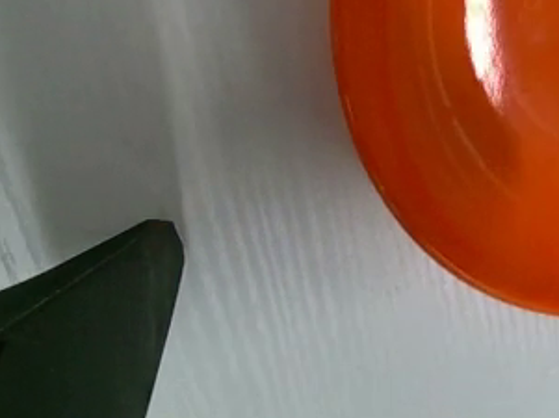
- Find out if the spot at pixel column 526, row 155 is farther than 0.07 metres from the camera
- yes
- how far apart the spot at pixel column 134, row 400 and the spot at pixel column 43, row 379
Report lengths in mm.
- 34 millimetres
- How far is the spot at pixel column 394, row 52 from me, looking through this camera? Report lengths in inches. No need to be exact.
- 5 inches
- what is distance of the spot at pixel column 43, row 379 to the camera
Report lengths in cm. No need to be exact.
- 10 centimetres
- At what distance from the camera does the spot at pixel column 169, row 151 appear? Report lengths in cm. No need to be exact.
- 15 centimetres
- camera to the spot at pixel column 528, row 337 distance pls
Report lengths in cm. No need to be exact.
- 18 centimetres
